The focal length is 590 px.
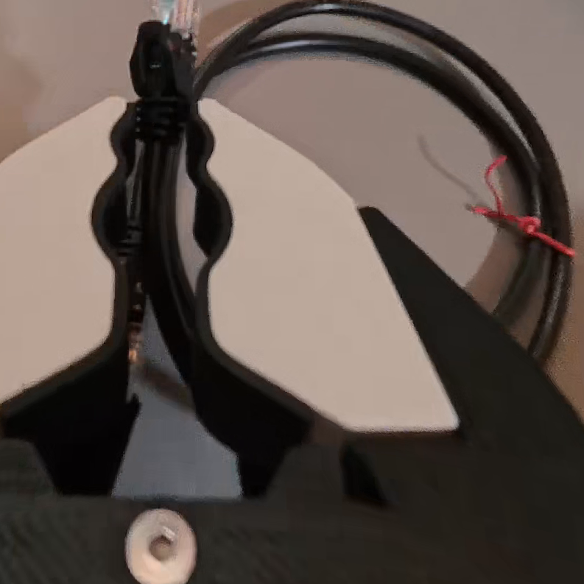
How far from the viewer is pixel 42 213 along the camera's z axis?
0.087 meters

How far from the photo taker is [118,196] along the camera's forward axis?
0.316ft

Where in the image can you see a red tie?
(524, 224)

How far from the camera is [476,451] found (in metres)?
0.075

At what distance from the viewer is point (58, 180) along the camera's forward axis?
0.093 meters

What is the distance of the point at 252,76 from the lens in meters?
0.199

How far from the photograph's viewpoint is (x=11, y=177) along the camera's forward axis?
91mm
